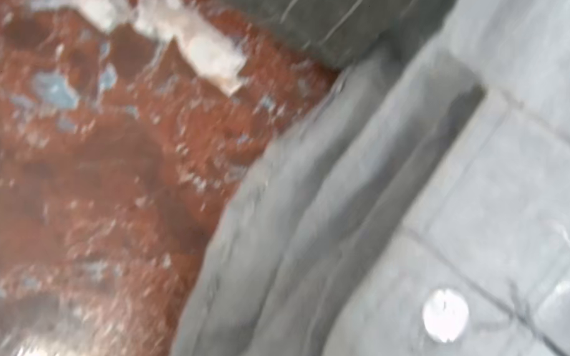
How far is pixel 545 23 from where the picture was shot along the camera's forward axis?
0.114 meters

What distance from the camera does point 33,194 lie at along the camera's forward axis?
0.351 ft

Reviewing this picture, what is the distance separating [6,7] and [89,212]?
0.051 m

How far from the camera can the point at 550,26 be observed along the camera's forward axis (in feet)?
0.374

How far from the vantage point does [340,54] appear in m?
0.111

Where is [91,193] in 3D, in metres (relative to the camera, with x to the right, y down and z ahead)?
(-0.051, 0.004, 0.110)

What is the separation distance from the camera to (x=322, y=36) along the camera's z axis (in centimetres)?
10.5

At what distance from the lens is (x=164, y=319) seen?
4.38 inches

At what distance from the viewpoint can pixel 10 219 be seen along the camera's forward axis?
106mm

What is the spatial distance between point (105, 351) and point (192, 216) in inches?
1.64

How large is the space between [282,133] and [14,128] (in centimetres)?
6.9

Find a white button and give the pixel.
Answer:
(445,315)

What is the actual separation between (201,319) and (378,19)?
0.083 metres

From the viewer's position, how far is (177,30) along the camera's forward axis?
0.116 meters

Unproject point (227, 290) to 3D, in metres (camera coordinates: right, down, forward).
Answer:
(-0.016, 0.029, 0.113)
